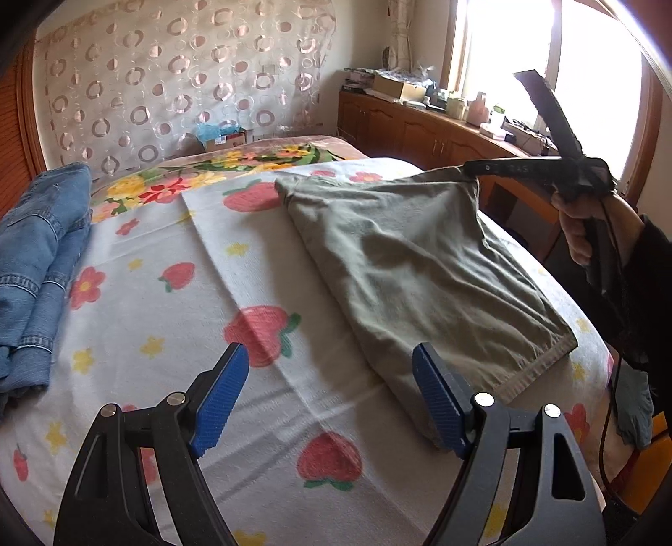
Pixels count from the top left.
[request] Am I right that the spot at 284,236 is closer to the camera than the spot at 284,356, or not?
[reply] no
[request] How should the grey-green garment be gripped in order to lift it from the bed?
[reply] Pinch a fabric edge gently
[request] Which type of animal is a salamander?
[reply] A salamander is an amphibian.
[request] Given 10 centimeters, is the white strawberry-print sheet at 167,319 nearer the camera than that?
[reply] no
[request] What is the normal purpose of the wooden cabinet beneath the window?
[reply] It is normally used for storing household items.
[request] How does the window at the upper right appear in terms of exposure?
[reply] Overexposed and nearly white
